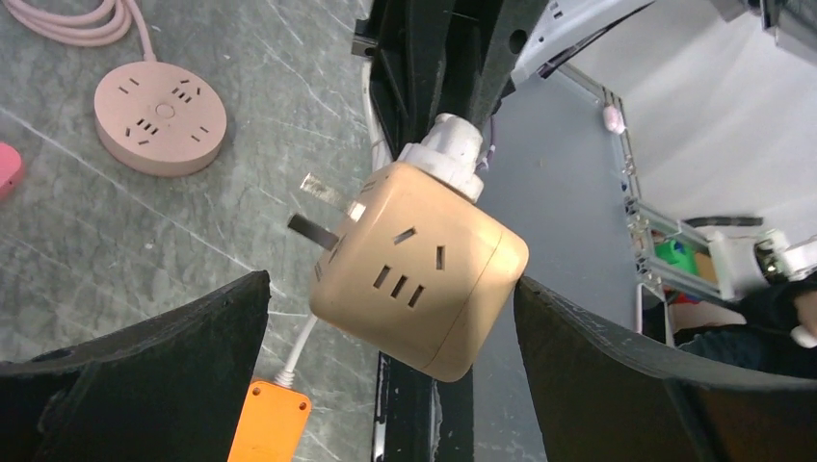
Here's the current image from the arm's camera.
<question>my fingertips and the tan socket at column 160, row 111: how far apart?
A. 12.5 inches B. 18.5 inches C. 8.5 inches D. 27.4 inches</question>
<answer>A</answer>
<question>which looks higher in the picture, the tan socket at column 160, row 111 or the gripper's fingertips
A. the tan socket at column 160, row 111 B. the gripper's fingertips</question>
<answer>A</answer>
